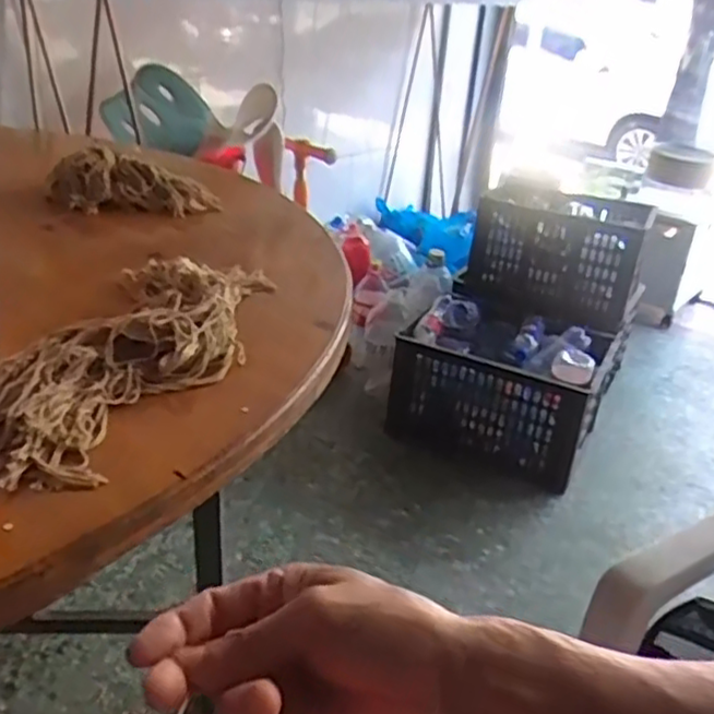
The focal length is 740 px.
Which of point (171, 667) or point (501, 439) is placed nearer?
point (171, 667)

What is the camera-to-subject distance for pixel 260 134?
1674mm

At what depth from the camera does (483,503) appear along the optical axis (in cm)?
166.2

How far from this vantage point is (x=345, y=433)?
1.88 m

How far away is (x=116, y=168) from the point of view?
39.54 inches

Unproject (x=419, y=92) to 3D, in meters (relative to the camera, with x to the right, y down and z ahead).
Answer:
(0.214, -0.903, 2.530)

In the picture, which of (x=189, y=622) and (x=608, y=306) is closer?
(x=189, y=622)

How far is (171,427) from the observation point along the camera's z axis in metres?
0.56

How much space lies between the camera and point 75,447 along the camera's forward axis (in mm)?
520

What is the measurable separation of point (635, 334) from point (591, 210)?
0.72 metres

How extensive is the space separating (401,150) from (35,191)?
1.93 metres

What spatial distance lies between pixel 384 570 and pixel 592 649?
119.3 centimetres

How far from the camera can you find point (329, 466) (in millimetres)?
1766

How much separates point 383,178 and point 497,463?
133.8cm

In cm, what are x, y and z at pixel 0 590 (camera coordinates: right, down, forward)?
(-19.8, 13.0, 41.2)

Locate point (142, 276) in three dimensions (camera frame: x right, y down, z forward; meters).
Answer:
(-0.222, -0.083, 0.767)

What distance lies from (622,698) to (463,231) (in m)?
2.18

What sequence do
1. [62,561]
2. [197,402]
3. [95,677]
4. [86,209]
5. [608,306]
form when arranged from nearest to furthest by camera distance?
[62,561] < [197,402] < [86,209] < [95,677] < [608,306]

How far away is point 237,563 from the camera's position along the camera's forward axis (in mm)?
1486

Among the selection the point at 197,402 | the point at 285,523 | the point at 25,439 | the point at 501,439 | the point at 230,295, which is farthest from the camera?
the point at 501,439

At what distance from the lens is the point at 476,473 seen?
6.086 feet

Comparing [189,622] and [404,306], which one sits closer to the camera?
[189,622]

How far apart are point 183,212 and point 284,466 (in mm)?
917
